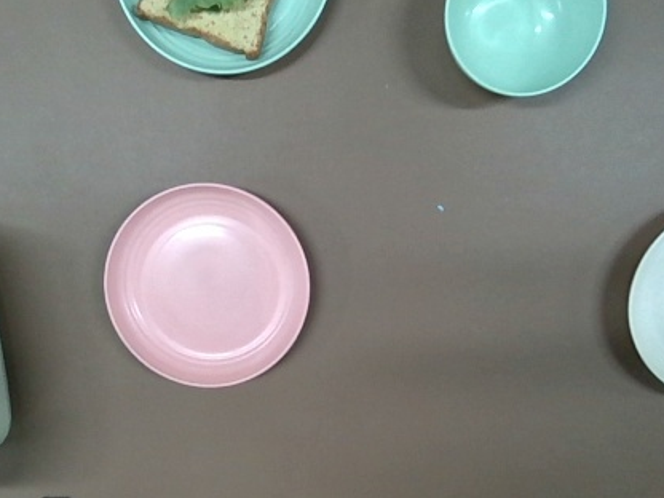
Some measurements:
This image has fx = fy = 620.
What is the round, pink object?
An empty plate

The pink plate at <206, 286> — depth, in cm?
That's 60.9 cm.

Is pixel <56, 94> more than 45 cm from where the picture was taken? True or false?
true

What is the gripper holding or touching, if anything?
Nothing that can be seen

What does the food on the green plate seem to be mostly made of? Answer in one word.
Bread

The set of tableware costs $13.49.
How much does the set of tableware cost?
The set of tableware costs $13.49.

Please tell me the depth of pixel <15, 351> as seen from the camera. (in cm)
Estimated at 61.0 cm.

